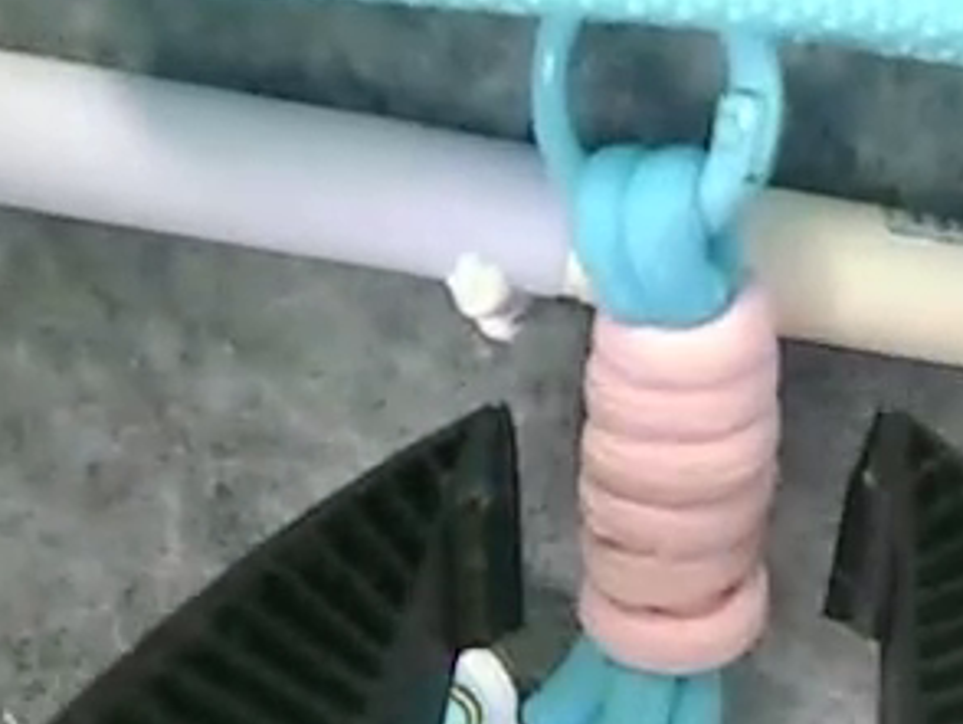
Measured across, the pink coil near (679, 401) comes to 1.5 cm.
Measured from the camera, the pink coil near (679, 401) is 11.3 cm away.
